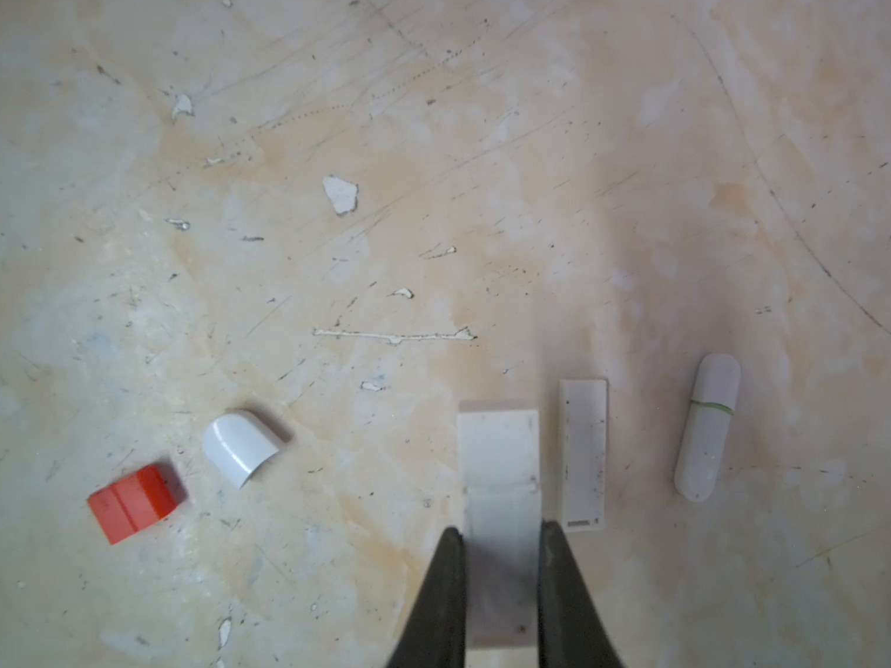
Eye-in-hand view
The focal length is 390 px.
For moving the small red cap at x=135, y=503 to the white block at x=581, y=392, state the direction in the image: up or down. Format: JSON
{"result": "up"}

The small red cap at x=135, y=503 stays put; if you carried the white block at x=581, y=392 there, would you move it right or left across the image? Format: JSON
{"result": "left"}

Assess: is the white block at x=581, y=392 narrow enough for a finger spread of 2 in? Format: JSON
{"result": true}

